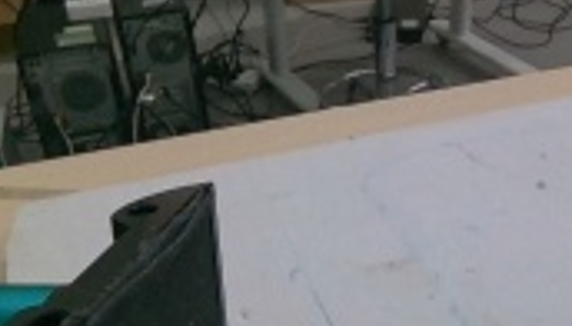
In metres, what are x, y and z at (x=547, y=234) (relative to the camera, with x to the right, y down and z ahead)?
(0.132, 0.036, 0.349)

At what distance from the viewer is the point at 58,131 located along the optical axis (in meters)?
1.511

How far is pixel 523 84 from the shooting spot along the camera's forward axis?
51.1cm

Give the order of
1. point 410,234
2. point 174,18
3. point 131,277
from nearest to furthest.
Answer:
point 131,277 < point 410,234 < point 174,18

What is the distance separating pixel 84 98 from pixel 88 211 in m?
1.114

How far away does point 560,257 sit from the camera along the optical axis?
13.09 inches

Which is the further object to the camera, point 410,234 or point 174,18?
point 174,18

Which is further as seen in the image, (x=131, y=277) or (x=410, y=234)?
(x=410, y=234)

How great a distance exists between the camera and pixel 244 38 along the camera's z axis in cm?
244.4

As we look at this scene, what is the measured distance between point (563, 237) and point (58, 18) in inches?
55.63

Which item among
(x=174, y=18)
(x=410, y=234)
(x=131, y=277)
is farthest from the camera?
(x=174, y=18)

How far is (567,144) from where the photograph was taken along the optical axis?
0.426 meters

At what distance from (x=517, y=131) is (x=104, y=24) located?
1.258 m

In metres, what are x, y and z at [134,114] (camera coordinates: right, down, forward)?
(-0.295, -0.095, 1.538)

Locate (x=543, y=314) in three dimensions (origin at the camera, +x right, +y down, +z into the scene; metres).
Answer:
(0.113, 0.066, 0.301)

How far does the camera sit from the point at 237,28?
2.531 m

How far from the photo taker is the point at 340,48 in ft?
7.687

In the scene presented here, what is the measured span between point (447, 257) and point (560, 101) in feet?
0.639

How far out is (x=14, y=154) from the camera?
164.8cm

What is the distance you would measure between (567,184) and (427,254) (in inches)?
4.06

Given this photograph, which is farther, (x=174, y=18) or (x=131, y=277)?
(x=174, y=18)

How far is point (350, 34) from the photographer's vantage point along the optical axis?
8.005ft

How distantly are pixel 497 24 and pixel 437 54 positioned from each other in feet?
1.318
